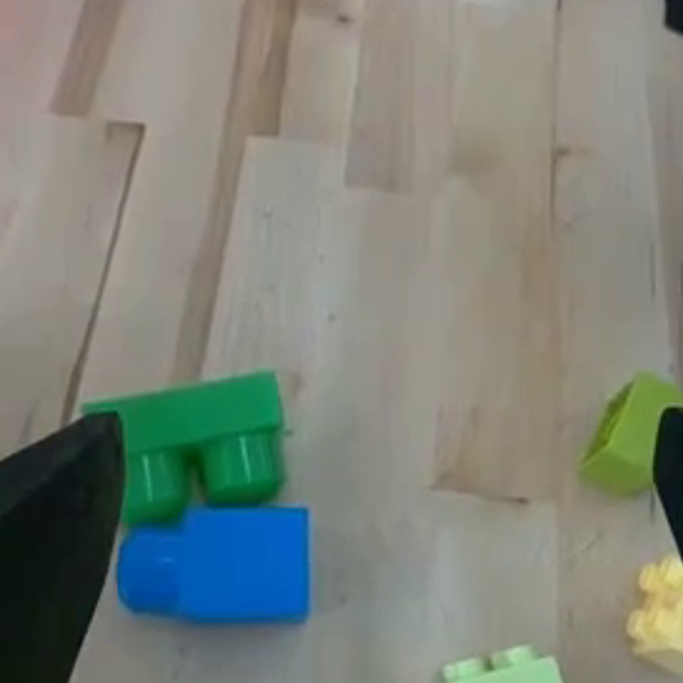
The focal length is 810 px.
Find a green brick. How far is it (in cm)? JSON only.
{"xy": [614, 466], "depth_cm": 27.2}
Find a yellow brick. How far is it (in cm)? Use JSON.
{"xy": [671, 629], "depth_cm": 24.0}
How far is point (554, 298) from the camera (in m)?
0.321
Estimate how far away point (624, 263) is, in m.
0.330
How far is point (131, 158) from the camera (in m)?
0.342
